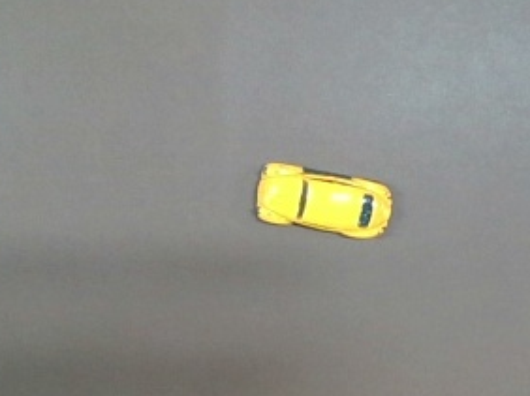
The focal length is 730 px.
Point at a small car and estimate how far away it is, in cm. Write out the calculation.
Location: (324, 201)
Edges: (255, 189), (392, 214)
Apparent span = sqrt((392 - 255)^2 + (214 - 189)^2) = 139 px
Real span ≈ 11.0 cm
Distance from the camera = focal length * real span / apparent span = 730 * 11.0 / 139 = 57.8 cm
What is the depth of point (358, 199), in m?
0.569
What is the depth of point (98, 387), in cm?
62.2
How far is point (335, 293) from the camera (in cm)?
60.3
